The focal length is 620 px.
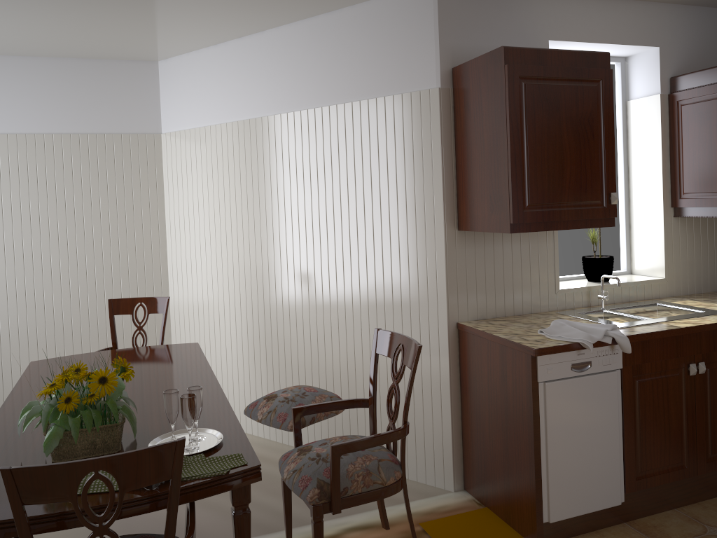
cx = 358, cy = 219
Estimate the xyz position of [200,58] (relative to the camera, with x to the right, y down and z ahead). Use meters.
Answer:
(-1.02, -1.04, 4.01)

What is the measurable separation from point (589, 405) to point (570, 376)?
159 mm

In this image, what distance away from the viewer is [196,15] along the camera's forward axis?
10.8ft

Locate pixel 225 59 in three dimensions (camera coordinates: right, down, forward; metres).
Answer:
(-0.83, -1.00, 3.86)

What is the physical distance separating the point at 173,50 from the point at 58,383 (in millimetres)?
2812

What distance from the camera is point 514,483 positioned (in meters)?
2.60

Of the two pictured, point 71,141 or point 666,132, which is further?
point 71,141

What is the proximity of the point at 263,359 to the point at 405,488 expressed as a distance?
6.15 feet

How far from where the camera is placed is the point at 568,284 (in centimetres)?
337

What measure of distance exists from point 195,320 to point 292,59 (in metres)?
1.85

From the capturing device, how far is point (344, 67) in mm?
3295

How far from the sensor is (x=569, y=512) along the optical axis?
8.23 feet

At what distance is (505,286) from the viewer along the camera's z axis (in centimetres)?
309

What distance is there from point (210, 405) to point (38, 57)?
3036mm

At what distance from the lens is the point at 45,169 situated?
404 centimetres

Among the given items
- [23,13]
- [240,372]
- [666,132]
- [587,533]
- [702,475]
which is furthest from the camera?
[240,372]

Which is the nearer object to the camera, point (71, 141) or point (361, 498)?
point (361, 498)

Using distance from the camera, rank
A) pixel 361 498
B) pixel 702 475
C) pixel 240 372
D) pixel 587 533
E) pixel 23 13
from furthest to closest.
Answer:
pixel 240 372 → pixel 23 13 → pixel 702 475 → pixel 587 533 → pixel 361 498

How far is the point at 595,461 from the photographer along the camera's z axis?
2.55 meters

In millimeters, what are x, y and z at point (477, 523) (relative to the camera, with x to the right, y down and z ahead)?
(514, 1317, 2681)

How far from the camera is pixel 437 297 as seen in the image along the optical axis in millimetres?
3003

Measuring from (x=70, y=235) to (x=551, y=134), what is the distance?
10.3ft

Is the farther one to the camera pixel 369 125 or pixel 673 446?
pixel 369 125
